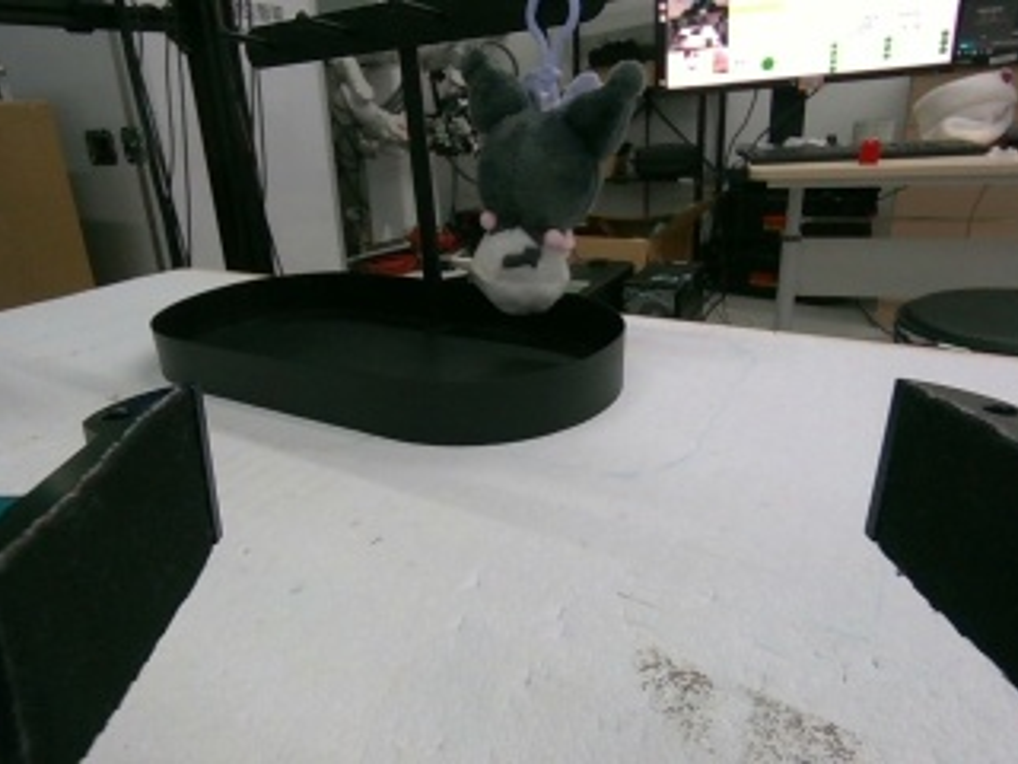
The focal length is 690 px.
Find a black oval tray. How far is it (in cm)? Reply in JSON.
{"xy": [376, 354], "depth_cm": 41.7}
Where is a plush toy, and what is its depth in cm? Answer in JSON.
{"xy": [545, 144], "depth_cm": 33.3}
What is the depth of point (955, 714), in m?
0.15
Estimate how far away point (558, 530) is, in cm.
23.4
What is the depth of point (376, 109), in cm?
274.7
